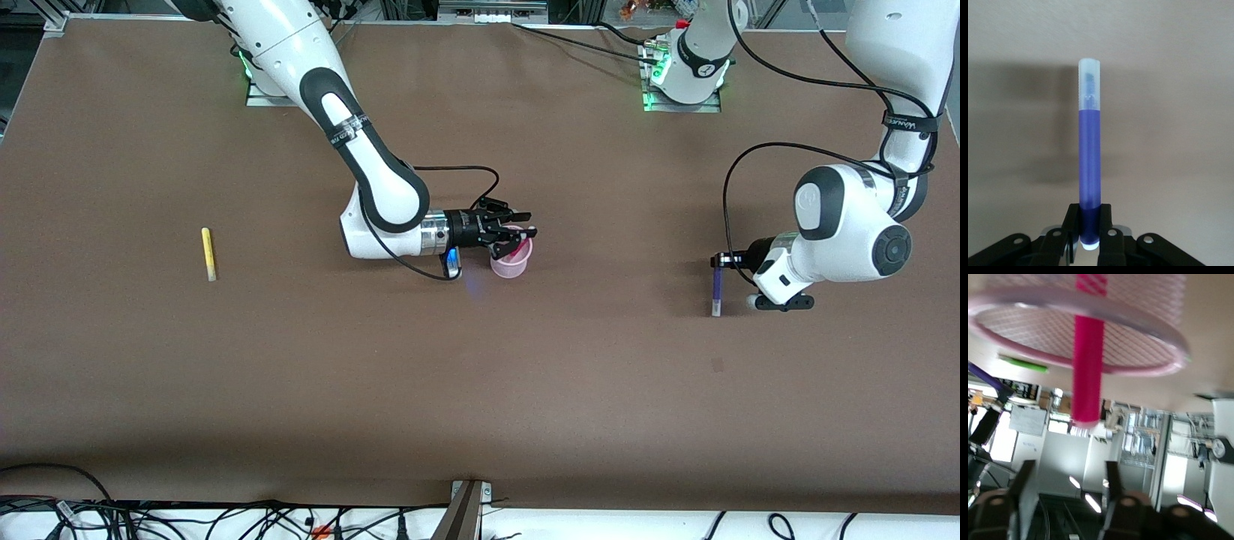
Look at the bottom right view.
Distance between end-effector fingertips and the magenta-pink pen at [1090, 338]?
0.083 m
